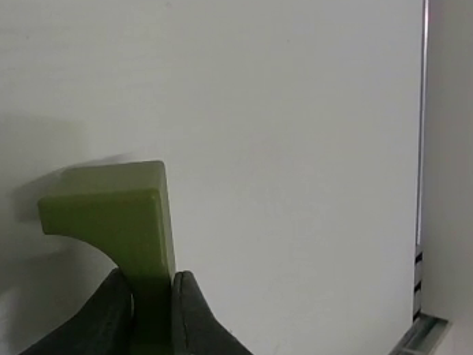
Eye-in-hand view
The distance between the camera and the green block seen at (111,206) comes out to 13.0 cm.
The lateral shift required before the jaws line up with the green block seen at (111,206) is 0.9 cm to the left.
